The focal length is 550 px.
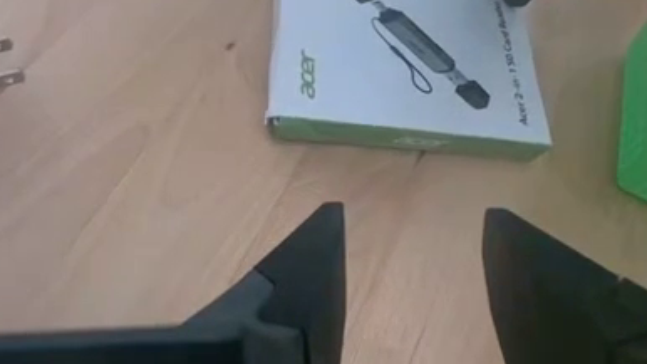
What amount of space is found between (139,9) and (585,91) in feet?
0.679

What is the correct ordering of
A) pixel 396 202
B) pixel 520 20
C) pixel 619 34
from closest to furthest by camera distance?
pixel 396 202, pixel 520 20, pixel 619 34

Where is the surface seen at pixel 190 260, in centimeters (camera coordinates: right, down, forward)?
(-4.2, 2.5, 17.8)

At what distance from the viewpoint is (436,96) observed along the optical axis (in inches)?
8.33

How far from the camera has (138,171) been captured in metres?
0.184

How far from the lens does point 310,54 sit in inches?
7.98

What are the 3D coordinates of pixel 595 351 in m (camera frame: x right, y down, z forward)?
(0.032, 0.020, 0.062)

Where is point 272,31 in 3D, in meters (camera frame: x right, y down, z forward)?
(-0.020, -0.060, 0.214)

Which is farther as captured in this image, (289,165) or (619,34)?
(619,34)

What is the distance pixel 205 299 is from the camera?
17.5 centimetres

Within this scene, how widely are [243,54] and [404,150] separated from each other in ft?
0.241

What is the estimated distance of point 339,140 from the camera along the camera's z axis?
8.14 inches

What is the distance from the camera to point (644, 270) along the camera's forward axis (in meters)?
0.226

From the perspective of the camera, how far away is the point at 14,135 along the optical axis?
178 mm

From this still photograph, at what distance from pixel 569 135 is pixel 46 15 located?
0.721 feet

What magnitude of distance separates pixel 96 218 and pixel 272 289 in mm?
121

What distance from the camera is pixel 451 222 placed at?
0.685ft

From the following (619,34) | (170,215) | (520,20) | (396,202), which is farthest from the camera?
(619,34)

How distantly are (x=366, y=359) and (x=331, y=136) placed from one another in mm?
80

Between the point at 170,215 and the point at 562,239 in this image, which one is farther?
the point at 562,239

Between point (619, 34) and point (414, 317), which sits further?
point (619, 34)

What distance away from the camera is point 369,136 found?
0.206m

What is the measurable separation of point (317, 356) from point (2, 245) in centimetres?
12.5
